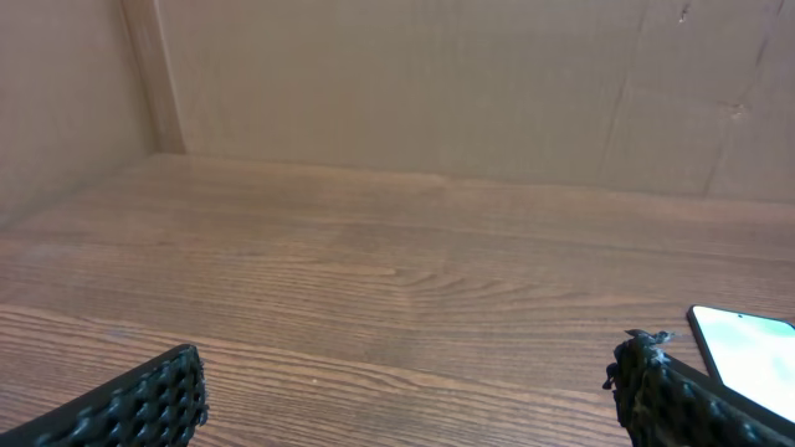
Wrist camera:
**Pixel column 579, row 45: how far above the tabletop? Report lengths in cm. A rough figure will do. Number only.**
19

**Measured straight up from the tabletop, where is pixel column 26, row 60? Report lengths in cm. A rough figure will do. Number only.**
17

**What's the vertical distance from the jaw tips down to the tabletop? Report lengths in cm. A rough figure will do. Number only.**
17

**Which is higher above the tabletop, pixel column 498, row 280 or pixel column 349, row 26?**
pixel column 349, row 26

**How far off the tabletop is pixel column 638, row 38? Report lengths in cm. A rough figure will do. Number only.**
20

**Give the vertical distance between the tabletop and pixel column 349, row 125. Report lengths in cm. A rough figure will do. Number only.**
7

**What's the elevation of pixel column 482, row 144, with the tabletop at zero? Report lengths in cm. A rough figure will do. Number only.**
5

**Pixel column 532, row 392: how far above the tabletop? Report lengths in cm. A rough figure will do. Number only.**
0

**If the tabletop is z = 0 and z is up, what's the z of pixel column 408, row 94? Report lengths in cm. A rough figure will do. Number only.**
12

